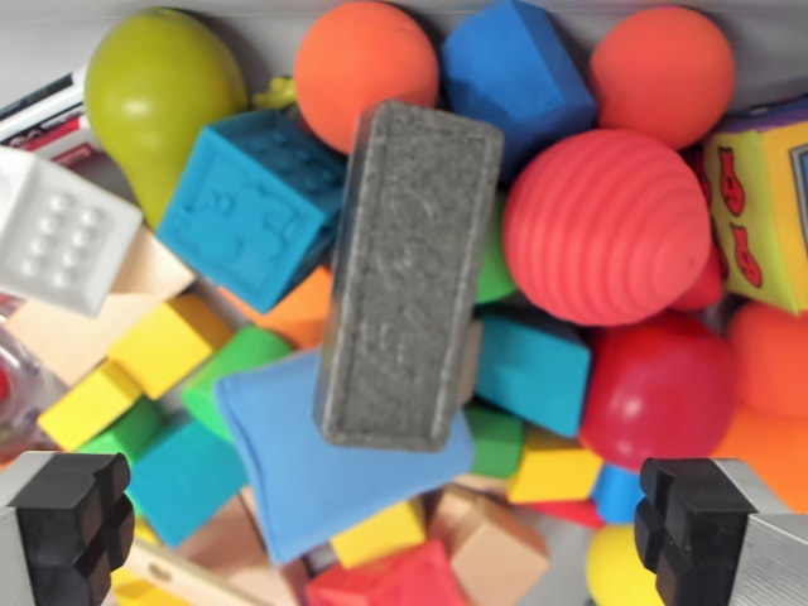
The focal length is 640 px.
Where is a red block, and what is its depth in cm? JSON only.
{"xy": [417, 575], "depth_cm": 32.0}
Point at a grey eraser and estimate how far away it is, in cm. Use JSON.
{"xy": [424, 164], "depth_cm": 23.3}
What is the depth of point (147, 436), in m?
0.330
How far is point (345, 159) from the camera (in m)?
0.286
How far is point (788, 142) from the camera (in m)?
0.244
